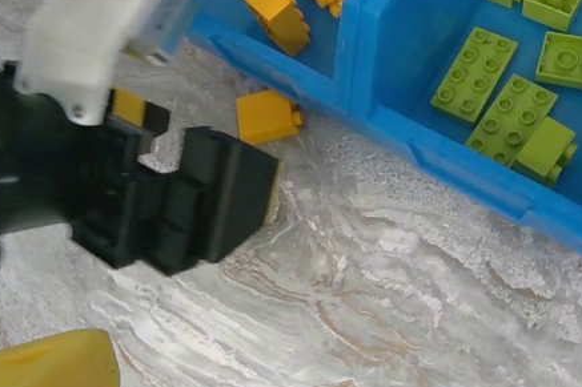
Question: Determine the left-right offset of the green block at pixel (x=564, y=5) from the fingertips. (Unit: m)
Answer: right by 0.128

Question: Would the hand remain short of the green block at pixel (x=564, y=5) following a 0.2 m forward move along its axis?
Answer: yes

